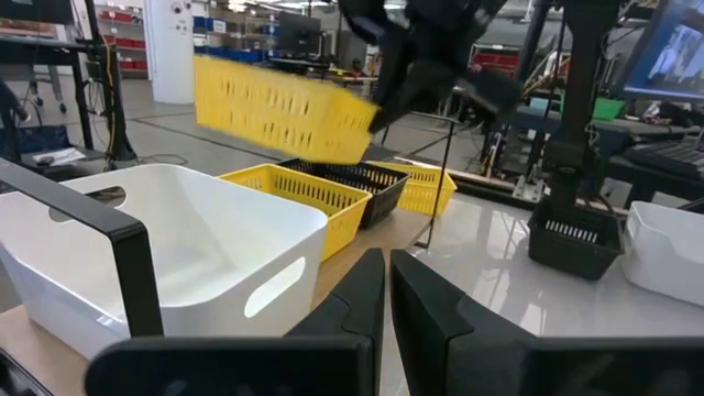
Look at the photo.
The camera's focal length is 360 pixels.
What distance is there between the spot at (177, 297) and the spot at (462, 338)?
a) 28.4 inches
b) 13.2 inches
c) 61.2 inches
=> b)
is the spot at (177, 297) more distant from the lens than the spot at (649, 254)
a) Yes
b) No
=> b)
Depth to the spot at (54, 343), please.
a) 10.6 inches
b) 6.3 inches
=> a)
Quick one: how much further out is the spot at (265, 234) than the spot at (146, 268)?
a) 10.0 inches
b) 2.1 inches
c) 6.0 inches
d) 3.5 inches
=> c)
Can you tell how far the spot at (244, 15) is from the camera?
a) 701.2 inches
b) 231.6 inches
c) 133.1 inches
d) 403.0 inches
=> c)
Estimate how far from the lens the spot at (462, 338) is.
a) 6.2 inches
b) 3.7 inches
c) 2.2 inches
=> c)
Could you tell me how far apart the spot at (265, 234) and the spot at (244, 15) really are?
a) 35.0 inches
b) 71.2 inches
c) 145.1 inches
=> c)
